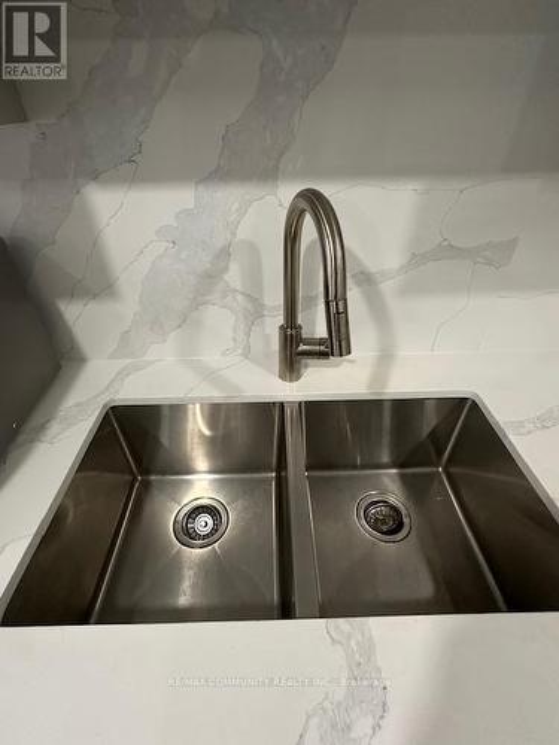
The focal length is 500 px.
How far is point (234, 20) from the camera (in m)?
0.792
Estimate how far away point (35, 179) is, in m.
0.897
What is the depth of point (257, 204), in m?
0.937
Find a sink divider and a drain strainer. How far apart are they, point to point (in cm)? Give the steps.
Sink divider: pixel (300, 519), depth ≈ 81.8 cm
Drain strainer: pixel (200, 522), depth ≈ 99.8 cm
Gap in the image plane ≈ 20.2 cm
Depth gap = 99.8 − 81.8 = 18.0 cm
Total distance = √(gap in the image plane² + depth gap²) = √(20.2² + 18.0²) = 27.1 cm
